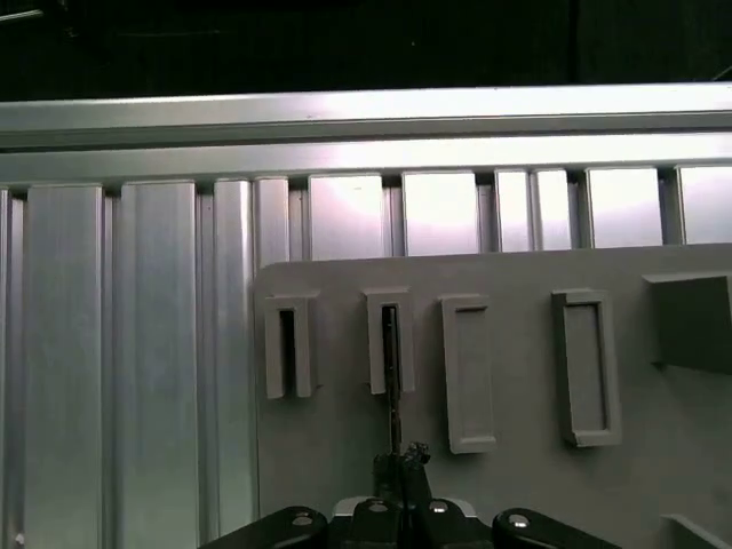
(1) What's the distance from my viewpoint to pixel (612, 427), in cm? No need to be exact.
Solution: Approximately 17cm
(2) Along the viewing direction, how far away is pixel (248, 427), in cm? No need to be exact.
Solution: Approximately 18cm
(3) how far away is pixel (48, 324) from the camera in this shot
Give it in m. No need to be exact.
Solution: Approximately 0.18m
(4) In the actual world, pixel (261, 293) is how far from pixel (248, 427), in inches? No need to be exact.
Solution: Approximately 2in
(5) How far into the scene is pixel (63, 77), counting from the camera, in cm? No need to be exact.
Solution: Approximately 96cm
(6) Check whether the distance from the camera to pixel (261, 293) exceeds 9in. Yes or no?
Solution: No
